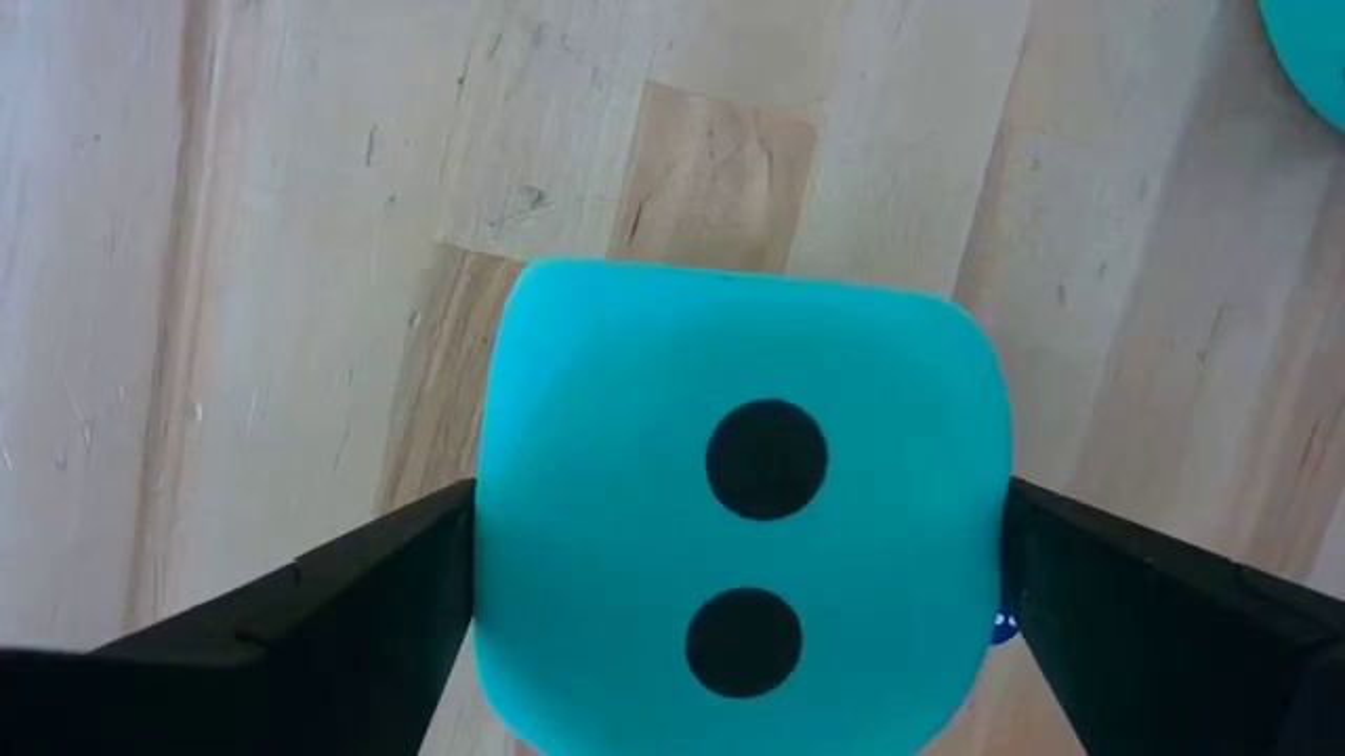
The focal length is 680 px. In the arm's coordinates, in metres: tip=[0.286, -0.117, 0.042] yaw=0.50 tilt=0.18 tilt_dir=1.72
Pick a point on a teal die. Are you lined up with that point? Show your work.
Teal die: at (740, 534)
Where the gripper would land: (741, 502)
Gap right in the picture ≈ -0.003 m
Gap up in the picture ≈ 0.001 m
Picture right, in the arm's axes = (cos(yaw), sin(yaw)) = (cos(0.50), sin(0.50)) = (0.878, 0.479)
Picture up, in the arm's axes = (-sin(yaw), cos(yaw)) = (-0.479, 0.878)
Move = gap right × picture right + gap up × picture up = -0.003 × (0.878, 0.479) + 0.001 × (-0.479, 0.878) = (-0.003, -0.001) m
New position = tip + move = (0.286, -0.117) + (-0.003, -0.001) = (0.283, -0.118) m
Distance to move = √((-0.003)² + (-0.001)²) = 0.003 m
Lined up (within 0.02 m)? 0.003 < 0.02, so yes
